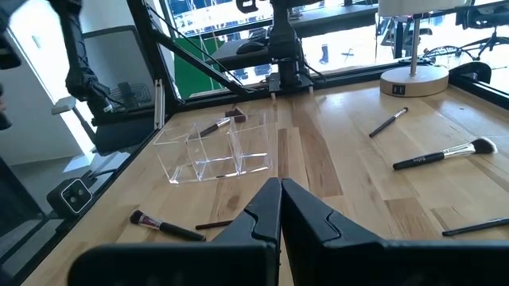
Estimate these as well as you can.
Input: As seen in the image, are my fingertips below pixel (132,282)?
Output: no
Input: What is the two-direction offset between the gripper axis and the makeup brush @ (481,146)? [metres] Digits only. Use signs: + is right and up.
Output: [+0.304, -0.076]
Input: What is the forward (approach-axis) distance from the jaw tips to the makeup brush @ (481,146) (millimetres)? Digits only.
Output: 243
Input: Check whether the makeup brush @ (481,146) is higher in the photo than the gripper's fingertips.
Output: yes
